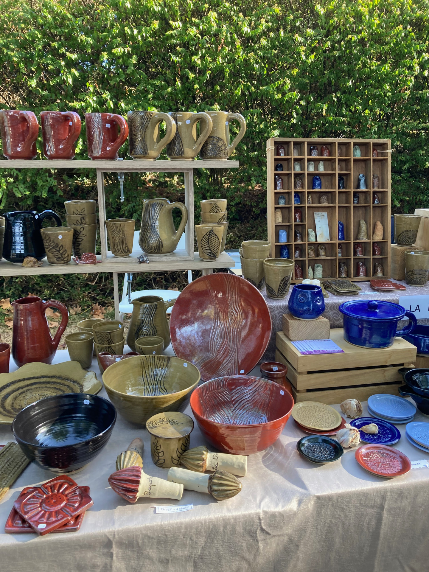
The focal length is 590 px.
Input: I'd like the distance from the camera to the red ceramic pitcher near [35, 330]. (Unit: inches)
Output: Approx. 60.3 inches.
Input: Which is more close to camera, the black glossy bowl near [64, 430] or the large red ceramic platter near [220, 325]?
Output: The black glossy bowl.
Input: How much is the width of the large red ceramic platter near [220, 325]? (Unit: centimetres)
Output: Approx. 26.5 centimetres.
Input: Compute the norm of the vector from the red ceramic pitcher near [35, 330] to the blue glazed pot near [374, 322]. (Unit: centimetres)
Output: Approx. 85.8 centimetres.
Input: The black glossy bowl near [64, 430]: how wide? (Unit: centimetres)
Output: Approx. 21.3 centimetres.
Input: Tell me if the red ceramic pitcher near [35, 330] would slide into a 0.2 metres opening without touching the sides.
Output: Yes.
